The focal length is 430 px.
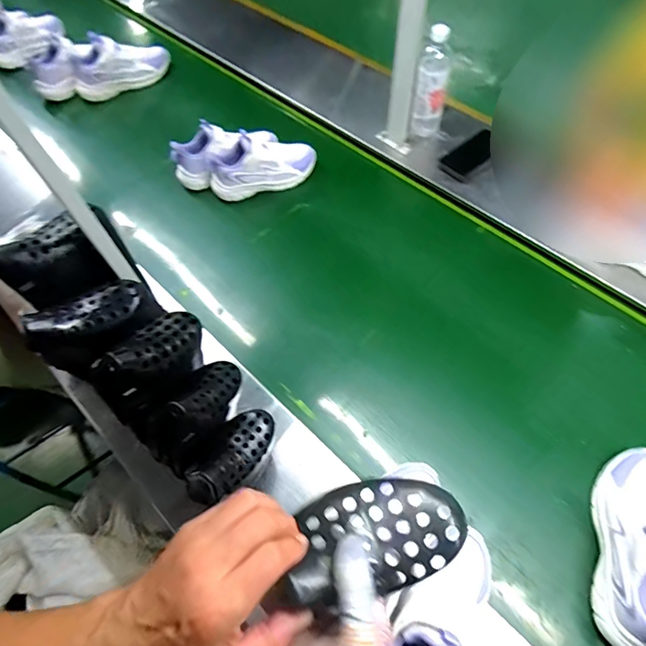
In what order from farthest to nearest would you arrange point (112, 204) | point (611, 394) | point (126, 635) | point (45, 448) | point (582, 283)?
point (45, 448) → point (112, 204) → point (582, 283) → point (611, 394) → point (126, 635)

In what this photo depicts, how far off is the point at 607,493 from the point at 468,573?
0.247m

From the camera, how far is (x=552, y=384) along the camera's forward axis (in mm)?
729

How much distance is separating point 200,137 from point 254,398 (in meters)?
0.595

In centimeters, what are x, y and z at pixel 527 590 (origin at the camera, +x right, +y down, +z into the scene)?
(27.8, 36.2, 57.8)

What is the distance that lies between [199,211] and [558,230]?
778 millimetres

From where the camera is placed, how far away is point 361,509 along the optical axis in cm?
34.4

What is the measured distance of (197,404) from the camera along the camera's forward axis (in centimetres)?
51.3

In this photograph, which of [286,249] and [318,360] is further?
[286,249]

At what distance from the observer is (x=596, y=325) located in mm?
769

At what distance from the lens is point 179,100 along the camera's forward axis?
48.23 inches

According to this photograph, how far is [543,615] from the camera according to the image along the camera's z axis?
56.9cm

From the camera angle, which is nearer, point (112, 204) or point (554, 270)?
point (554, 270)

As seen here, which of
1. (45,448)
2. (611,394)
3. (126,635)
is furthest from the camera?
(45,448)

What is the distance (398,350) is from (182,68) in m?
0.981

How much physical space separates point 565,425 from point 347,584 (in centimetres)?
55.2

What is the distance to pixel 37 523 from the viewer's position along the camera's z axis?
3.644 ft

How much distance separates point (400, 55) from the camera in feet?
2.642

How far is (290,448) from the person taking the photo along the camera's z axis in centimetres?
66.1

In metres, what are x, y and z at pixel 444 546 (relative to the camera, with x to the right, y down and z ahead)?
(0.092, 0.170, 0.323)

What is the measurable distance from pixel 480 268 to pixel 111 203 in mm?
849

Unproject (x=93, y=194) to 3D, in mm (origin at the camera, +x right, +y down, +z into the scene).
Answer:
(-584, -326, 1084)

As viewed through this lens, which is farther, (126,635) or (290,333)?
(290,333)
